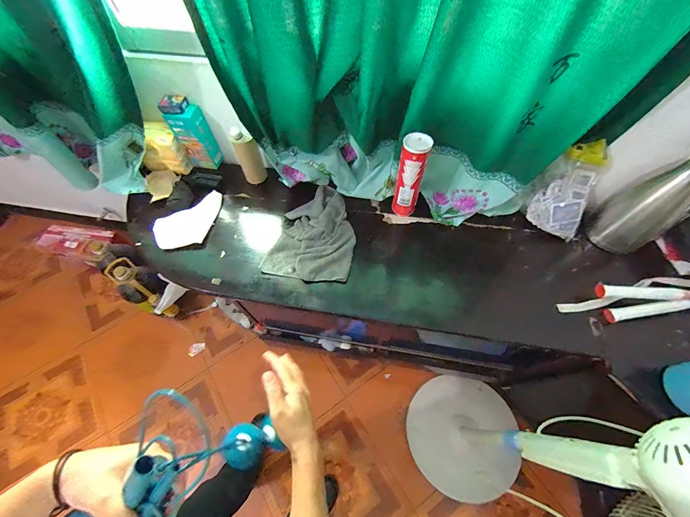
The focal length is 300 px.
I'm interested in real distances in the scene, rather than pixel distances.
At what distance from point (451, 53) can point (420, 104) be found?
10.2 centimetres

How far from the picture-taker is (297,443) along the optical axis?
1.266ft

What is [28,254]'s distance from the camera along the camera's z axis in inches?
58.79

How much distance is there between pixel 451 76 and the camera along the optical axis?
59.8 cm

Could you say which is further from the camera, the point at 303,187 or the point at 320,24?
the point at 303,187

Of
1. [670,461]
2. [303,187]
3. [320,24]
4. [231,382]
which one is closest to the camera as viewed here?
[670,461]

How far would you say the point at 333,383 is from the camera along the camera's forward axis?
3.959 ft

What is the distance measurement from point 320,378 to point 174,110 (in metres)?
1.05

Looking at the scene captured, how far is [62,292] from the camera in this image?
5.022 feet

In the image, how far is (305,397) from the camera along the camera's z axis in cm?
42.6

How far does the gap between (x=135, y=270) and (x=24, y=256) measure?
826 millimetres

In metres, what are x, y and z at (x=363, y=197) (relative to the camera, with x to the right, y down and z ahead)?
(0.058, -0.188, 0.908)

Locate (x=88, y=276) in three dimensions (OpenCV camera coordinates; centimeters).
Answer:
(-131.8, 9.1, 151.8)

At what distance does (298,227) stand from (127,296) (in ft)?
2.79

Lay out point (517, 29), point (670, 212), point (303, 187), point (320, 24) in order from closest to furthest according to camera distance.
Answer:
point (517, 29), point (320, 24), point (670, 212), point (303, 187)

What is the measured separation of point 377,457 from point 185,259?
3.146 feet

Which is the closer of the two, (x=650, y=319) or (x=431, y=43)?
(x=431, y=43)

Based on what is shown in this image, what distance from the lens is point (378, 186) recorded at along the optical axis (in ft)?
2.90

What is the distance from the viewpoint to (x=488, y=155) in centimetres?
70.5

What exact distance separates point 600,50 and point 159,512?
2.890 ft

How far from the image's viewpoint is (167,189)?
92.1 cm

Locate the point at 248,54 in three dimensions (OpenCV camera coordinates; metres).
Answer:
(-0.195, -0.411, 0.593)
